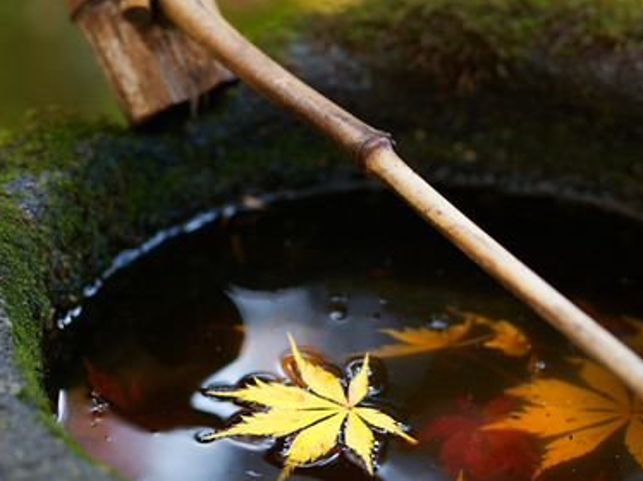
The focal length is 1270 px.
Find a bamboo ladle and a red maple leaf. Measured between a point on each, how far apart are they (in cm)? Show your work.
Bamboo ladle: at (202, 54), depth ≈ 45.0 cm
Red maple leaf: at (482, 442), depth ≈ 37.1 cm
Difference across the image ≈ 15.3 cm
Depth difference = 45.0 - 37.1 = 7.9 cm
Total distance = sqrt(difference across the image^2 + depth difference^2) = sqrt(15.3^2 + 7.9^2) = 17.2 cm
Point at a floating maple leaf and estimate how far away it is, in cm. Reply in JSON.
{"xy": [312, 414], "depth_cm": 37.6}
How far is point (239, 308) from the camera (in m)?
0.424
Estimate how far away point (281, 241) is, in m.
0.458
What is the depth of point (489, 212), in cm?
46.6
